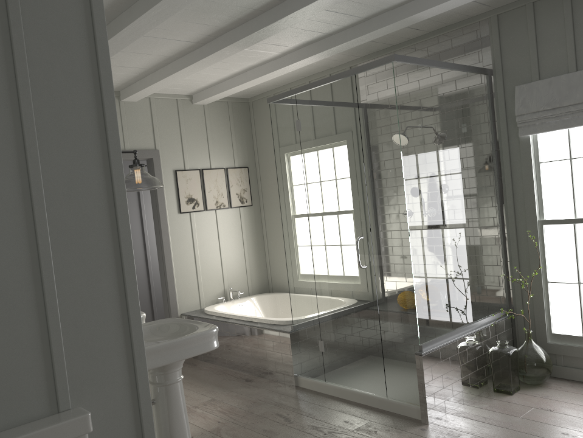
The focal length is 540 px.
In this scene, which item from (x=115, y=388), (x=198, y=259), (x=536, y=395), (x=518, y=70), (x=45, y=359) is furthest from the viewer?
(x=198, y=259)

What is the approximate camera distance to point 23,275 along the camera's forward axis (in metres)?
1.97

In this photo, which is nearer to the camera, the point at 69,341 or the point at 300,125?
the point at 69,341

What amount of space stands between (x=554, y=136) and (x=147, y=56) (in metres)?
3.12

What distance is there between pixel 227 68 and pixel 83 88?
2.88 m

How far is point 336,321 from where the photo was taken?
13.3 feet

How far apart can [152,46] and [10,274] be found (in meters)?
2.56

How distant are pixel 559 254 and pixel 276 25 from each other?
2599 mm

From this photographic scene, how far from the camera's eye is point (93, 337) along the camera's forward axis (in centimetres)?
215

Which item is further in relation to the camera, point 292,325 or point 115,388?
point 292,325

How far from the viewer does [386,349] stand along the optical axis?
12.2 feet

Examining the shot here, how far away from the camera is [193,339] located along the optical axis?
8.66 feet

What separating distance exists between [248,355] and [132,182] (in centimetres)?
285

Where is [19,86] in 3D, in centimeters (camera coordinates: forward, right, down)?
(199, -103, -51)

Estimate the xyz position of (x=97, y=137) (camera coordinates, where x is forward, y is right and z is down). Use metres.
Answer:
(2.20, -0.81, -0.34)

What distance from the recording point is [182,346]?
2.60 metres

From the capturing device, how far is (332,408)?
387cm

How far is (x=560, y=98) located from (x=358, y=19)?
59.5 inches

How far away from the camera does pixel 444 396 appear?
361 cm

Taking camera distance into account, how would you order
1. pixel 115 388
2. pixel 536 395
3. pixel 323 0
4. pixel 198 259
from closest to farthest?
pixel 115 388 → pixel 323 0 → pixel 536 395 → pixel 198 259

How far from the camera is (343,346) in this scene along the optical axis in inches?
158

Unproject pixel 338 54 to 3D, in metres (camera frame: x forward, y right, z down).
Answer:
(4.92, 0.42, -1.48)

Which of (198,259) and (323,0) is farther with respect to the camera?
(198,259)
